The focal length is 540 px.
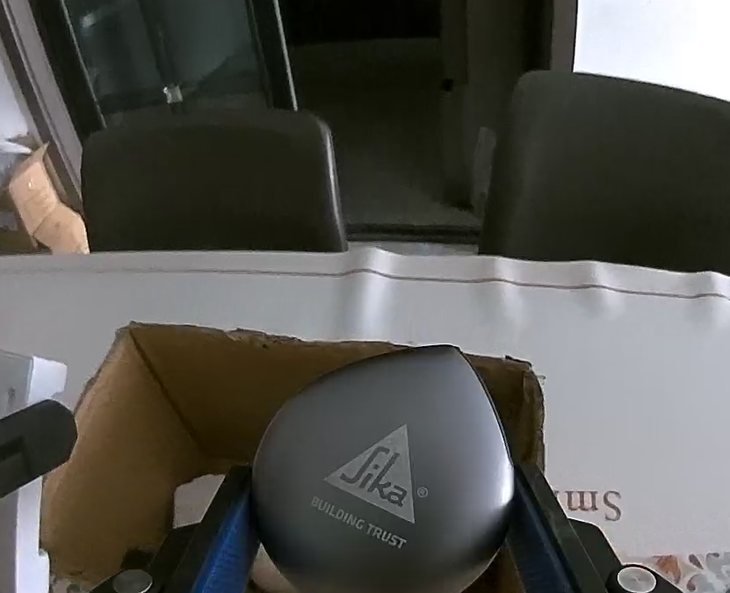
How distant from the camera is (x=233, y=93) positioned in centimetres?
146.5

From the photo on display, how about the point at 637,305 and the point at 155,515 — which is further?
the point at 637,305

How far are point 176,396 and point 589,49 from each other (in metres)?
1.188

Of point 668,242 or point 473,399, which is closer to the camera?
point 473,399

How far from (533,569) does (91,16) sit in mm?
1739

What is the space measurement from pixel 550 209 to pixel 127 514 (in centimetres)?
58.6

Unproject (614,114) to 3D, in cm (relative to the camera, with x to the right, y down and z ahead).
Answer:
(30.6, -23.1, 59.6)

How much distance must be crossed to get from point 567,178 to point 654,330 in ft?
0.872

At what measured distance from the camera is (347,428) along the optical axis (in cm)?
10.1

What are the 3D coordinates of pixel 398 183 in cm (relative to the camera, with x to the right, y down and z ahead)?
(11.7, -40.3, 189.8)

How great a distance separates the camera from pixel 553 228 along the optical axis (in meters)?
0.667

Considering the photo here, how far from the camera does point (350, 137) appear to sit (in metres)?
2.180

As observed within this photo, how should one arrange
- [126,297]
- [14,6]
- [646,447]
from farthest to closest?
[14,6] > [126,297] > [646,447]

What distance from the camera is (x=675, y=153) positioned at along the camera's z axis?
0.584 metres

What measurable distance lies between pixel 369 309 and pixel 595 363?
0.208 m

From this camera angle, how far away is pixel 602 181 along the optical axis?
2.056 feet

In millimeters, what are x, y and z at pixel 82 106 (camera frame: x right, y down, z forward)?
(-921, -633, 1523)

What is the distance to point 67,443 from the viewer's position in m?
0.132

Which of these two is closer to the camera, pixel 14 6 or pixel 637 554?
pixel 637 554

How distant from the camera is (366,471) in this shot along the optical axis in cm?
9.6

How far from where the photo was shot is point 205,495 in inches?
13.10

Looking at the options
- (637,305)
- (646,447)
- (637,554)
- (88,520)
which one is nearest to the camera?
(88,520)

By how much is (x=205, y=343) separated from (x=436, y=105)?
87.94 inches
